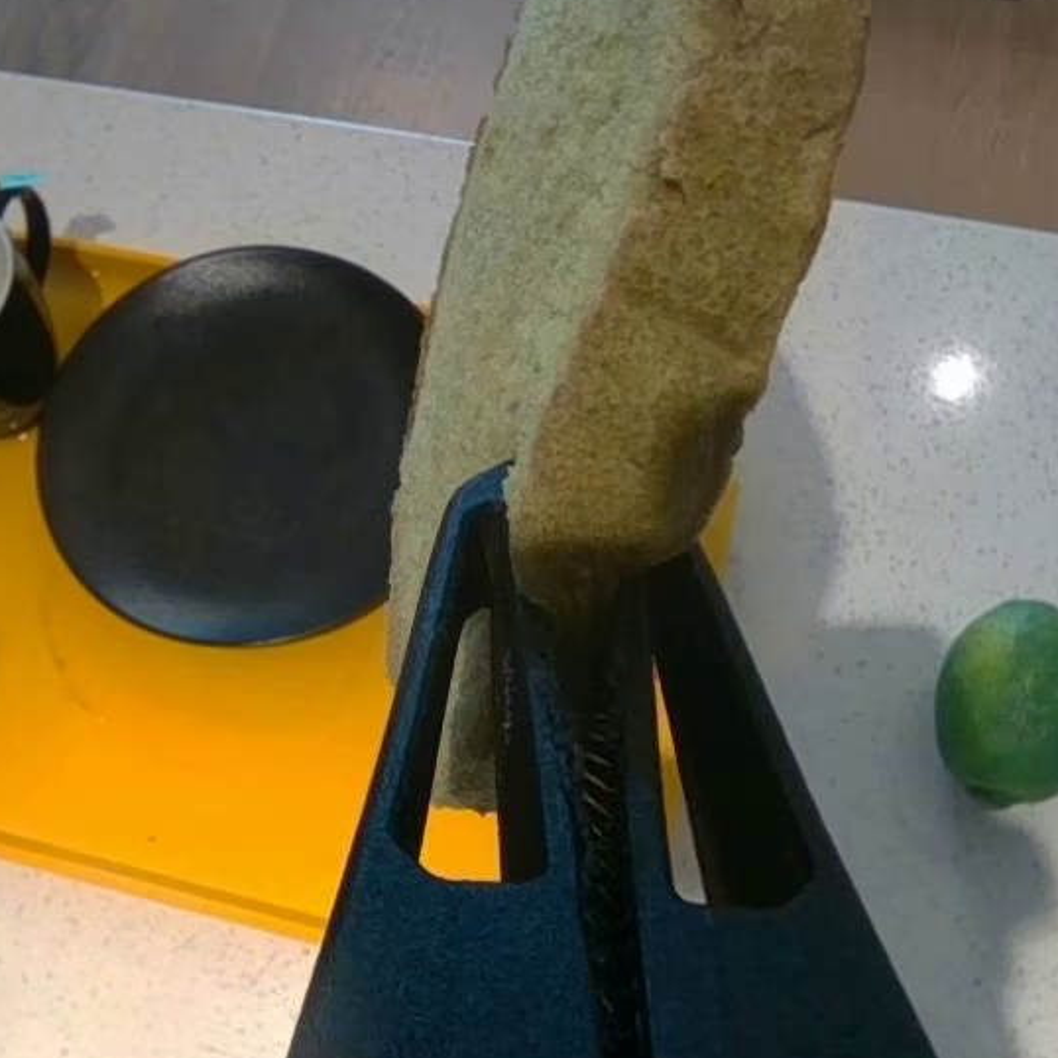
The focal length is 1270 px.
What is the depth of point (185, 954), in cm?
54.5
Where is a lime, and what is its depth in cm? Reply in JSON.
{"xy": [1019, 701], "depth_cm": 49.6}
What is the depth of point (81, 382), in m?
0.61
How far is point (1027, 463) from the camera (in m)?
0.59
